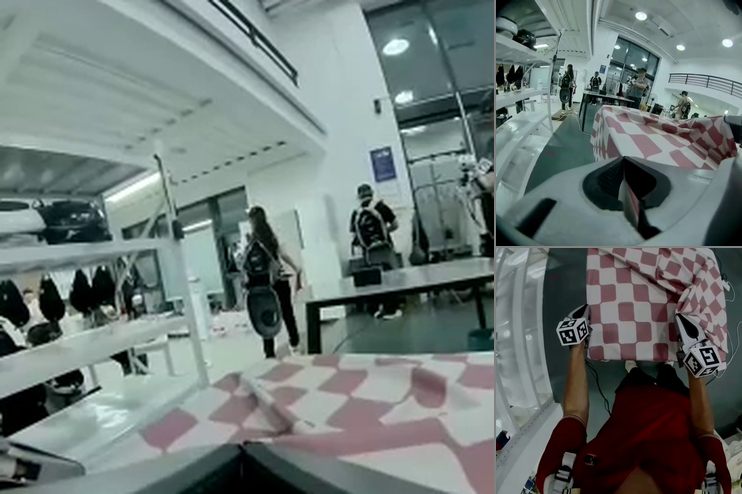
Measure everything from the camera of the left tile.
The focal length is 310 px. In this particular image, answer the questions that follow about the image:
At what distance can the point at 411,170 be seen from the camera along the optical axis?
4.04 meters

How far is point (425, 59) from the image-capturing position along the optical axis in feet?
13.41

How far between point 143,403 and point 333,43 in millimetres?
5263

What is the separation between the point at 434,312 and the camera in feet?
10.93

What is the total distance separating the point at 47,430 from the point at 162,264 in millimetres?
5401

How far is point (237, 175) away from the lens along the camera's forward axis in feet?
17.43

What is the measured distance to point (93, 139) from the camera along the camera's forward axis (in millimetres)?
3299

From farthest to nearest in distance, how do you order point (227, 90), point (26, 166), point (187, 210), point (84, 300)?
1. point (187, 210)
2. point (227, 90)
3. point (84, 300)
4. point (26, 166)

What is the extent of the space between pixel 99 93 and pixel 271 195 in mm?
3032

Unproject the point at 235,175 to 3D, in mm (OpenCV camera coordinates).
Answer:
(-194, -1224, 5341)

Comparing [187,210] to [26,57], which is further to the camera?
[187,210]

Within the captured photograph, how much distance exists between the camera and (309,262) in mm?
4283

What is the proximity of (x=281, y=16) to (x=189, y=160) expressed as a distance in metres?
2.90

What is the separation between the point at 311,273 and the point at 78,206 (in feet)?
11.17

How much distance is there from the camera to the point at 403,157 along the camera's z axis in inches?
159.88

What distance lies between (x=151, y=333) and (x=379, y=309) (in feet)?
10.44

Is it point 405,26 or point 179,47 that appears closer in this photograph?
point 179,47

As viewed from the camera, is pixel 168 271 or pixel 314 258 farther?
pixel 168 271

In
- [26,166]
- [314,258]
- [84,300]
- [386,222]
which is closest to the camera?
[26,166]

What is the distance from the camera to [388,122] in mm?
4136

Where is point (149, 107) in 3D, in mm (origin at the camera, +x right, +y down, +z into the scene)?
(-961, -1403, 3024)

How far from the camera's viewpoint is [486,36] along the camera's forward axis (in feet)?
11.89

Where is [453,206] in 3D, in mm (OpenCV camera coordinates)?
(2637, -585, 3671)
